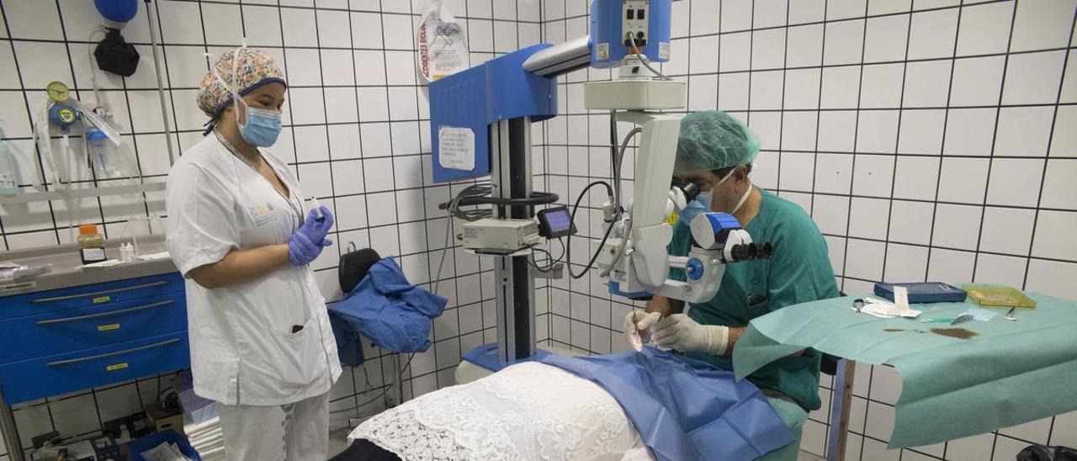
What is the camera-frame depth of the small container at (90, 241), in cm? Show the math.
Opposite edges: (92, 224), (92, 263)
Real size across the line of sight: about 13.0 cm
Size in pixels = 263 - 224 = 39 px
Focal length: about 570 px
Distance from the camera = focal length * real size / size in pixels = 570 * 13.0 / 39 = 190.0 cm
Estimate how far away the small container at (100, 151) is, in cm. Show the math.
Opposite edges: (98, 128), (107, 176)
Real size across the line of sight: about 17.8 cm
Size in pixels = sqrt((107 - 98)^2 + (176 - 128)^2) = 49 px
Distance from the camera = focal length * real size / size in pixels = 570 * 17.8 / 49 = 207.1 cm
